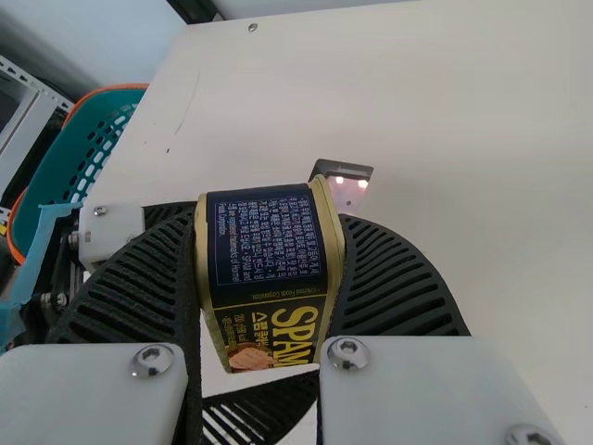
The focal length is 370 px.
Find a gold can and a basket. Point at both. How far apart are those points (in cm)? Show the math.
Gold can: pixel (271, 241), depth: about 11.1 cm
Basket: pixel (70, 167), depth: about 76.9 cm
Offset in the image plane: about 49.1 cm
Depth offset = 76.9 - 11.1 = 65.8 cm
Straight-line distance = sqrt(offset in the image plane^2 + depth offset^2) = sqrt(49.1^2 + 65.8^2) = 82.1 cm
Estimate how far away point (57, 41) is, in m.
0.984
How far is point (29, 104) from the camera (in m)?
1.115
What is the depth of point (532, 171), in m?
0.270
